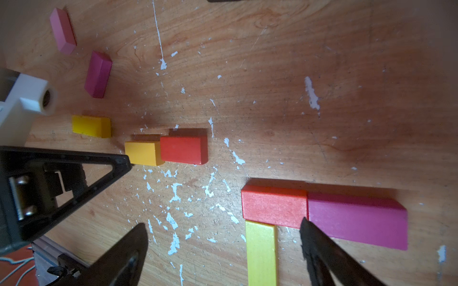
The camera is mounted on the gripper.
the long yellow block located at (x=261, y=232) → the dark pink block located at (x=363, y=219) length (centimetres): 8.2
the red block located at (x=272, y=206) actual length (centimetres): 5.8
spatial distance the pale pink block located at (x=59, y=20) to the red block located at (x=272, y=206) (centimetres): 43.0
